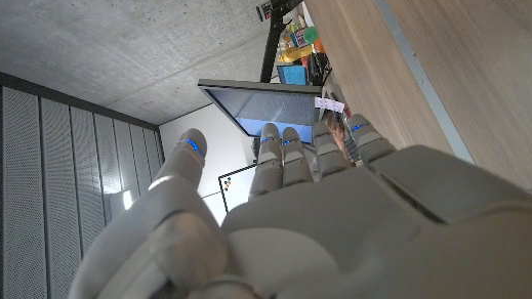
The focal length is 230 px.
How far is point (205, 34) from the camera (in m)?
1.49
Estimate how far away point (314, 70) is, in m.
1.19
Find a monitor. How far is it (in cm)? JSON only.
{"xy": [256, 103], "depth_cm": 73.4}
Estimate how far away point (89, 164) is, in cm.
163.5
